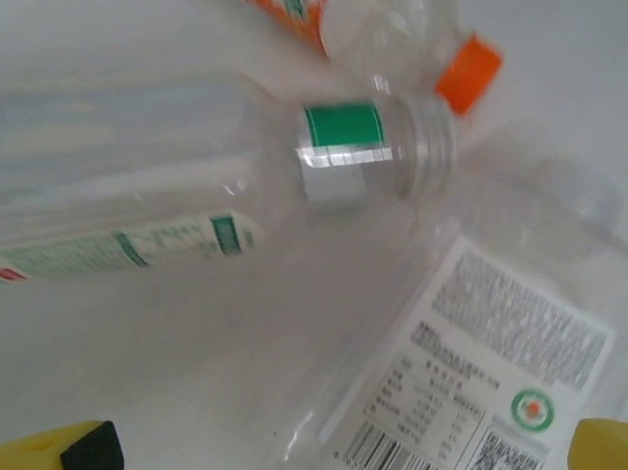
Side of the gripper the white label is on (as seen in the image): right
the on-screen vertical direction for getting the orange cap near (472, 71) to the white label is down
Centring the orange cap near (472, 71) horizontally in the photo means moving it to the left.
